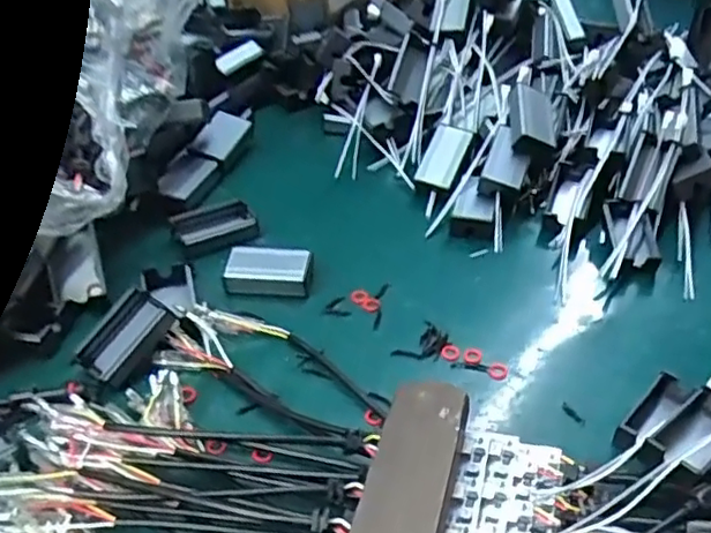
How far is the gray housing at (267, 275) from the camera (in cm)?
42.7
